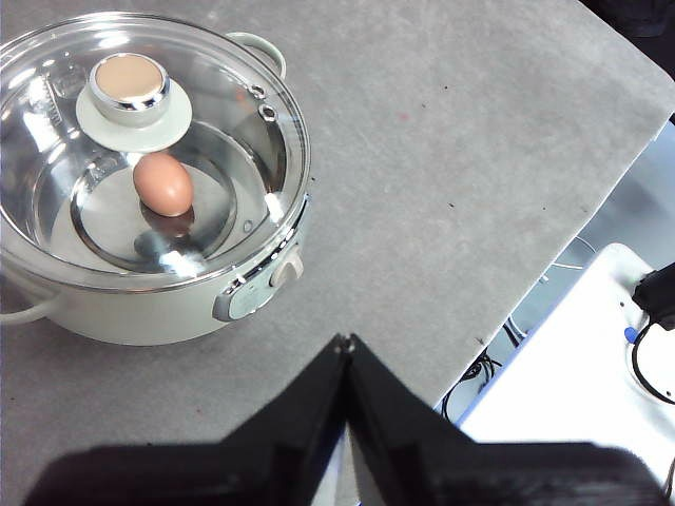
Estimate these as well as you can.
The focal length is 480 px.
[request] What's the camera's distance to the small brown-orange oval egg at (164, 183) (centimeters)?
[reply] roughly 40 cm
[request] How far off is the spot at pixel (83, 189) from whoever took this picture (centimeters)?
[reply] roughly 42 cm
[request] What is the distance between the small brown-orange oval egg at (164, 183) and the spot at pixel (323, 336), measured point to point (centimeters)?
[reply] roughly 20 cm
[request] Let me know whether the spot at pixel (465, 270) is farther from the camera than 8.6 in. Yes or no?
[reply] yes
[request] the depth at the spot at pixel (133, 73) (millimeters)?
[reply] roughly 298 mm
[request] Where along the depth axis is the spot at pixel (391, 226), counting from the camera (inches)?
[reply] roughly 21 in
